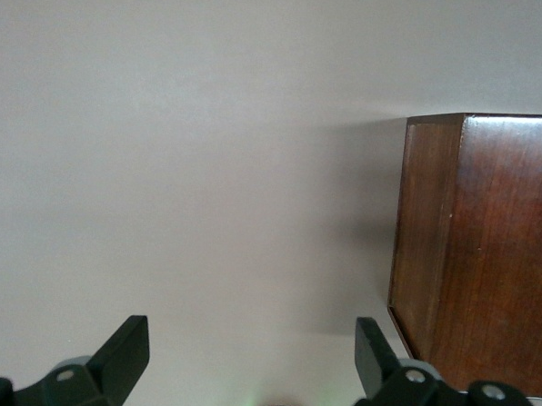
I need to know which of pixel (44, 307) and pixel (44, 4) is farther from the camera.
Answer:
Pixel (44, 307)
I need to know which of pixel (483, 23) and pixel (505, 276) is farther from the camera.
Answer:
Pixel (483, 23)
I need to know which of pixel (165, 189) and pixel (523, 196) is farther from the camera.
Answer:
Pixel (165, 189)
What's the distance from my viewpoint to pixel (505, 321) (cm)?
Answer:
41.5 cm
